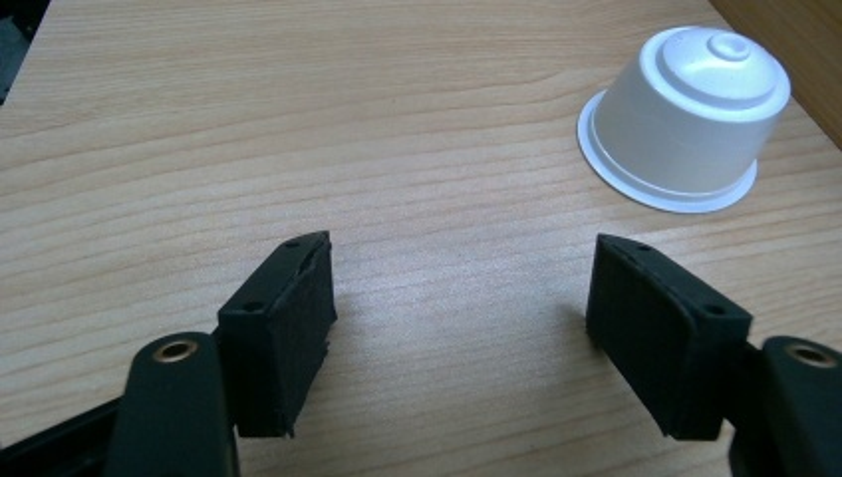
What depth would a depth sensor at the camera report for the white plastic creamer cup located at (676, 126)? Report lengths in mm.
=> Approximately 111 millimetres.
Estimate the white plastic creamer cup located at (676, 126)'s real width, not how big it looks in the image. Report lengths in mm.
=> About 42 millimetres across.
